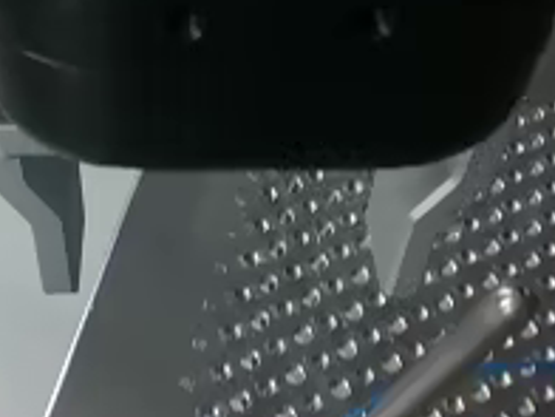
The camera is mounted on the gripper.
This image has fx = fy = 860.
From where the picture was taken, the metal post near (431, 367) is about 25.7 cm away.
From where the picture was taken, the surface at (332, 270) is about 40.6 cm away.
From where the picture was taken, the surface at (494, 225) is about 44.7 cm away.
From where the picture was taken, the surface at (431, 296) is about 41.3 cm away.
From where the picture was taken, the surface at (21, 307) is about 35.6 cm away.
